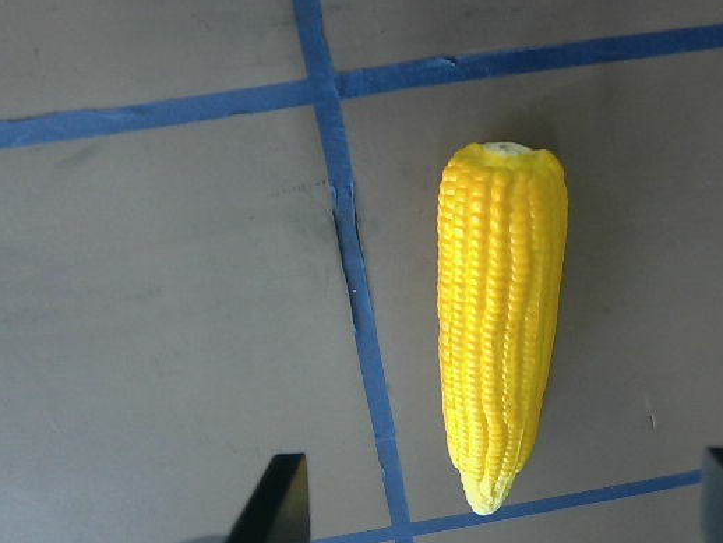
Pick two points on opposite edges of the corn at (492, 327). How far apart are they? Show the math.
Actual size ≈ 4.7 cm
Edge pixels: (440, 325), (554, 331)
Apparent size = √((554 - 440)² + (331 - 325)²) = 114 px
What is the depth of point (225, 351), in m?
0.292
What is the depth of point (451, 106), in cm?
26.3
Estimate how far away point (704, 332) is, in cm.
32.3
